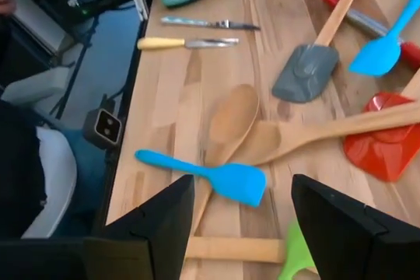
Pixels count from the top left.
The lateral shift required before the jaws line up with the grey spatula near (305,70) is nine centimetres to the right.
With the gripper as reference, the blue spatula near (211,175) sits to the left.
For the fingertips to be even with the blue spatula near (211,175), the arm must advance sixteen centimetres.
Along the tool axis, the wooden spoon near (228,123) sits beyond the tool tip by twenty-one centimetres.
